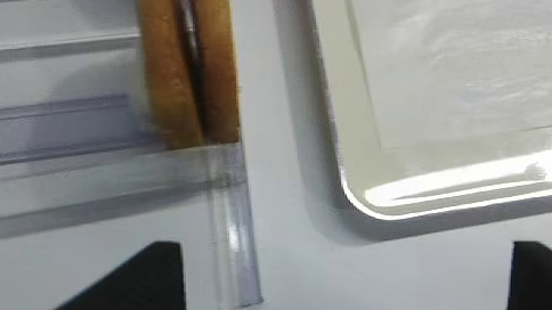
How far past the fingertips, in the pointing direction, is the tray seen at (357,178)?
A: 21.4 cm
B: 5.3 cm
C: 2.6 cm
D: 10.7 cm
A
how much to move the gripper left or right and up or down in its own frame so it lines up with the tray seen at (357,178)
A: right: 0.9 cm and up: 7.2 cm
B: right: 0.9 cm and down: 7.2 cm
B
